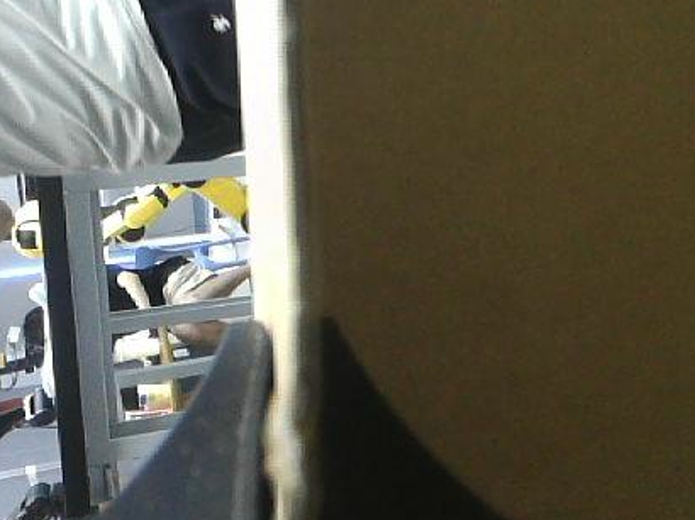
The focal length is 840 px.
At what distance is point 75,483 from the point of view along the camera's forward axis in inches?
69.64

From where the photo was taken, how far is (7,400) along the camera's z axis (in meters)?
1.910

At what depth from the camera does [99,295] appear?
172.3 centimetres

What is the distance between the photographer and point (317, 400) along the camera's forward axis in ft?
0.312

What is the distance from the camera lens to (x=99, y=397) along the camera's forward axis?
1753 millimetres

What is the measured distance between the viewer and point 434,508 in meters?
0.075

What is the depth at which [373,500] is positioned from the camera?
0.251ft

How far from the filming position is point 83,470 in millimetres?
1771

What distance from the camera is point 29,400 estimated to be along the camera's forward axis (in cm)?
194.6

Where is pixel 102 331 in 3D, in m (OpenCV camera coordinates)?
(-0.511, 0.149, 1.746)
